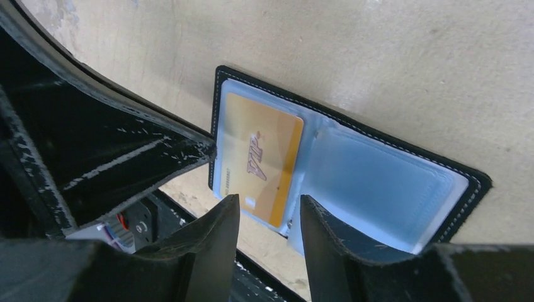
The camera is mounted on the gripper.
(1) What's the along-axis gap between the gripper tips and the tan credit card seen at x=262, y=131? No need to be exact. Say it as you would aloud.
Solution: Two inches.
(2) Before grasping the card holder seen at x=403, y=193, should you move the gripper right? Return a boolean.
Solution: True
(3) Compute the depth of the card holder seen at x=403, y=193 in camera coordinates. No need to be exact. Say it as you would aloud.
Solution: Five inches.
